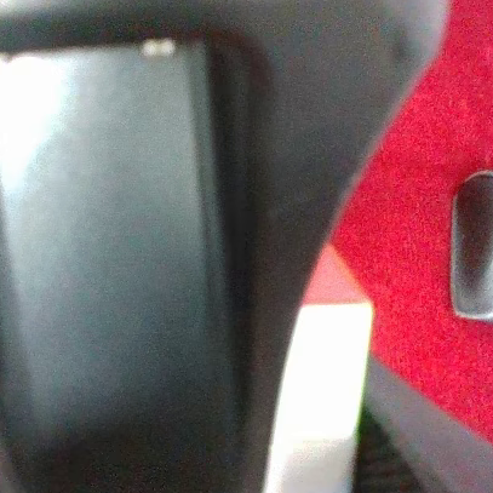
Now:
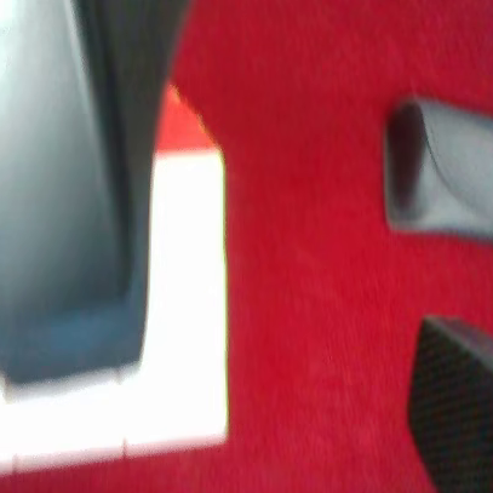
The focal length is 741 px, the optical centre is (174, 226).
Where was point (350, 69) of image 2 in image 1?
[418, 133]
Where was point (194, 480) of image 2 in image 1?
out of view
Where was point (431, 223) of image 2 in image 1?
out of view
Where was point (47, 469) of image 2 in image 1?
out of view
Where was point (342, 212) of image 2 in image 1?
[401, 292]
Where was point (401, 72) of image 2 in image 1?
[474, 138]
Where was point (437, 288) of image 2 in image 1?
out of view
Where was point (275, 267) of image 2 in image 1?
hidden
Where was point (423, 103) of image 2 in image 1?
out of view
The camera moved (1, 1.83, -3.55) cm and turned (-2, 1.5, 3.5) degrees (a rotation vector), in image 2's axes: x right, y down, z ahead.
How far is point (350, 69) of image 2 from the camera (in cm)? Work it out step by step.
Same point in image 1: (418, 133)
Lens distortion: small
Without the rotation = (418, 133) rotated by (2, -1.5, -3.5) degrees = (391, 93)
Shift in x = 391 - 350 = 41 px
Pixels from centre = 391 - 174 = 217 px
Depth = (focal length · move right - pixels from centre · move ahead) / shift = (741 · 1 - 217 · (-3.55)) / 41 = (741 - (-770.35)) / 41 = 1511.35 / 41 = 36.9 cm
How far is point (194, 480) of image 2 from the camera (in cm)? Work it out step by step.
Same point in image 1: out of view, so can't triangulate
Estimated depth ≈ 35.3 cm
